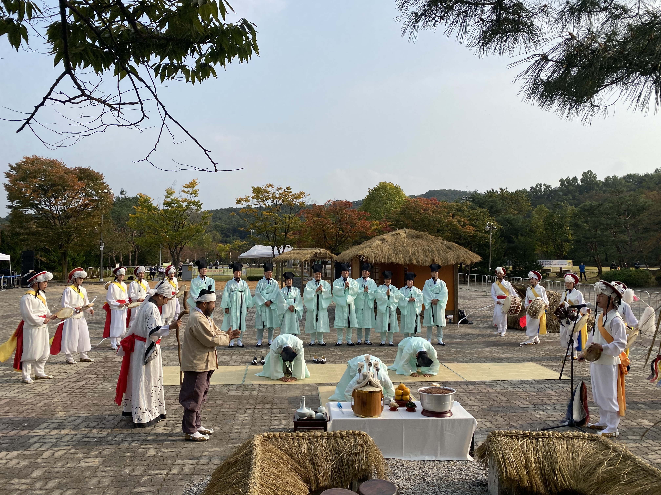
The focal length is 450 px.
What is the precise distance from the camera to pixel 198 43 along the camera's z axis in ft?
11.6

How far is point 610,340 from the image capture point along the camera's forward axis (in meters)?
5.74

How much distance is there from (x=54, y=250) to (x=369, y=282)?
32.0 m

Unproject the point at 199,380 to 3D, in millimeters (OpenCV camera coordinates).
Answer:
(-1592, 1628, 5520)

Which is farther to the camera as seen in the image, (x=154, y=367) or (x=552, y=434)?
(x=154, y=367)

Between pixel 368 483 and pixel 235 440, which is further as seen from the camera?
pixel 235 440

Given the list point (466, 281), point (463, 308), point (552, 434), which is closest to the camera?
point (552, 434)

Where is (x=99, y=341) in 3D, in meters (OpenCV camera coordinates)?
(-6.11, 2.49, 11.98)

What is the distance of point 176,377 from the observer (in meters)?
8.35

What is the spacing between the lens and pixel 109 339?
11.7 meters

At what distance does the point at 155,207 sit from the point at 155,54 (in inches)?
1270

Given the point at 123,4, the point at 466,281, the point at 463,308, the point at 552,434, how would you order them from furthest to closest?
the point at 466,281 > the point at 463,308 > the point at 552,434 > the point at 123,4

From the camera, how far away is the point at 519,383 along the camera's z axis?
8133mm

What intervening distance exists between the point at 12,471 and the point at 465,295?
23252 millimetres

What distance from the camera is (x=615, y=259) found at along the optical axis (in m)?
39.2

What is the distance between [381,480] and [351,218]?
2708cm

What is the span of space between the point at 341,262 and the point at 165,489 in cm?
1794

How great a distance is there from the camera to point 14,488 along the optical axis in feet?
14.0

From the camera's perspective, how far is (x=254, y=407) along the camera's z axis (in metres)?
6.67

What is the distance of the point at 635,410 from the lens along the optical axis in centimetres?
672

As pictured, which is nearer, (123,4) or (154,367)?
(123,4)

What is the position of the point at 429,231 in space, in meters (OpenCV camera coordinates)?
(7.48, -1.25, 34.38)

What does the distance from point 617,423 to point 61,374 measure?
9.18 metres
